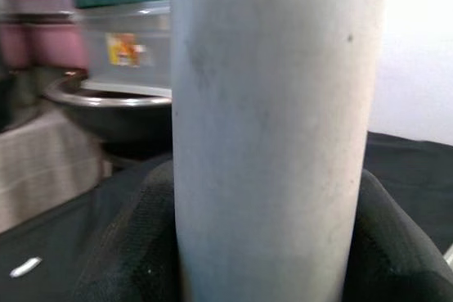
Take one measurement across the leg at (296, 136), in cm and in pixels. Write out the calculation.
Physical size ≈ 3.3 cm
Edge pixels: (173, 136), (365, 136)
Size in pixels = 365 - 173 = 192 px
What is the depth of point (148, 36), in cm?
54.0
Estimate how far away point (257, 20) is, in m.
0.048
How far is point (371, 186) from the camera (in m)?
0.070
